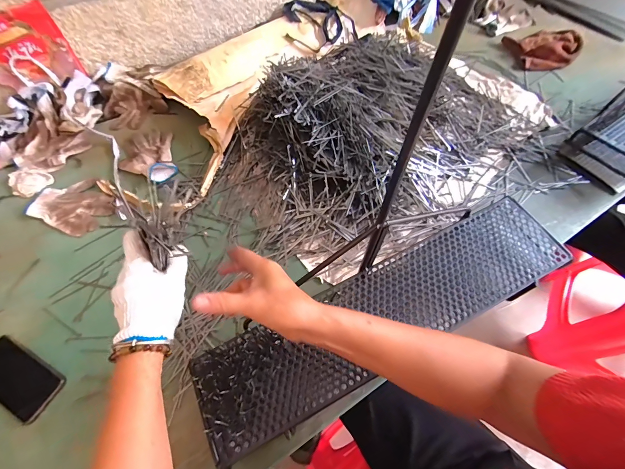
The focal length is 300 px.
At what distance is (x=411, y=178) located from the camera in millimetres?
665

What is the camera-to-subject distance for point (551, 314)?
1.029 m

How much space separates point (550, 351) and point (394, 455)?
0.873 metres

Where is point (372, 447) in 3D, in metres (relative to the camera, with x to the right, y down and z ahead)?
(0.101, 0.359, 0.510)

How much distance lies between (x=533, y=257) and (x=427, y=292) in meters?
0.203

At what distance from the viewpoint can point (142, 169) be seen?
718 millimetres

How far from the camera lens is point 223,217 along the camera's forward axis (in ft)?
2.180

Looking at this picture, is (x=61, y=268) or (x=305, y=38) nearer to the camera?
(x=61, y=268)

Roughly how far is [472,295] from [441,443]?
0.767ft

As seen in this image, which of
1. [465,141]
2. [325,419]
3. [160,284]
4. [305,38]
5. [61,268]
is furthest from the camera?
[305,38]

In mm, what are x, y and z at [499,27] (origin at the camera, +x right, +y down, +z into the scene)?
(633, -699, 1024)

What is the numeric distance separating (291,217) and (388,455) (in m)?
0.456

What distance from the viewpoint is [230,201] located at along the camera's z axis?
2.271 feet

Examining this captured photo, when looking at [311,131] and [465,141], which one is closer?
[311,131]

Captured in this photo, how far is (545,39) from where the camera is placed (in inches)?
36.62

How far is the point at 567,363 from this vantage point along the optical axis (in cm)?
100.1

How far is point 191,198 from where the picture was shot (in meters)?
0.681

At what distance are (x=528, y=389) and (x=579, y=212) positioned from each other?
1.777 ft

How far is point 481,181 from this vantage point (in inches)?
27.27

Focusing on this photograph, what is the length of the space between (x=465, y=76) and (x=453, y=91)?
65 millimetres

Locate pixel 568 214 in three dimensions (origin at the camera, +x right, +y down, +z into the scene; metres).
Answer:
(0.549, -0.042, 0.650)

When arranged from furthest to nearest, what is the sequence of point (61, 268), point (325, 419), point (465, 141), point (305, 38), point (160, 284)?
point (305, 38) → point (465, 141) → point (61, 268) → point (325, 419) → point (160, 284)
